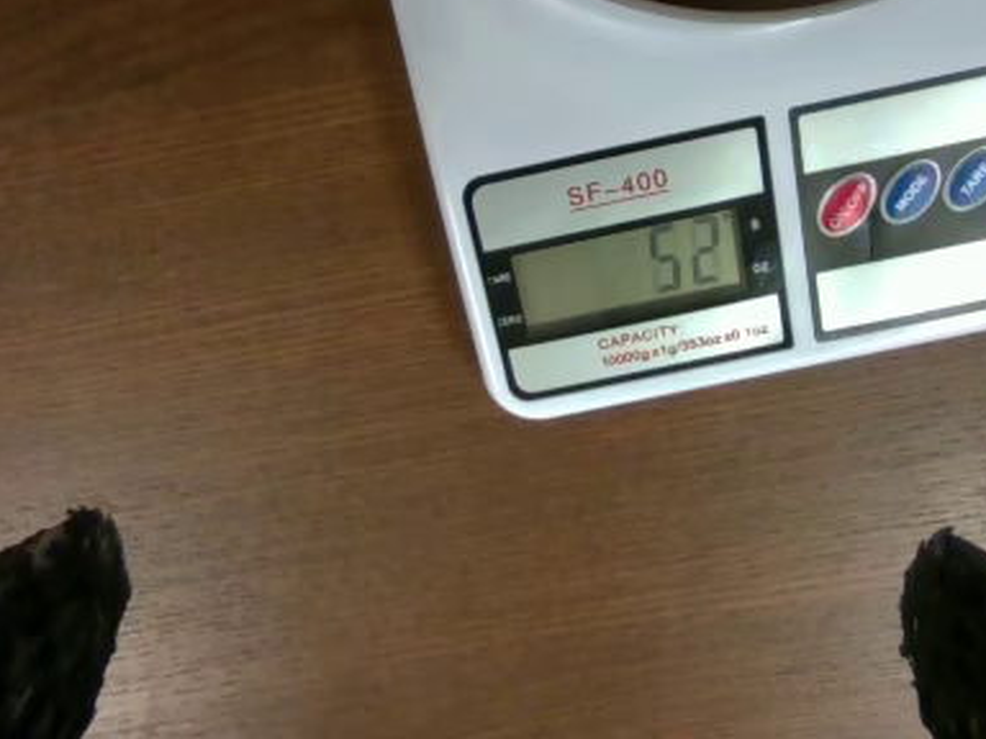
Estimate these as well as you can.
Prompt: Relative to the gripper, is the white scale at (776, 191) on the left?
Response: no

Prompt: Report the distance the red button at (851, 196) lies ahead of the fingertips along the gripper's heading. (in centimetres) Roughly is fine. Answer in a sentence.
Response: Along where the gripper points, the separation between its tips and the red button at (851, 196) is 11 centimetres.

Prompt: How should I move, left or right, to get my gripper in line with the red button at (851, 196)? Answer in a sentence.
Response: With respect to the fingers, the red button at (851, 196) is located on the right.

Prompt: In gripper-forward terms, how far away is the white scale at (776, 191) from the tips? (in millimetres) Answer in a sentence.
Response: To be level with the white scale at (776, 191), the gripper must still advance 107 millimetres.

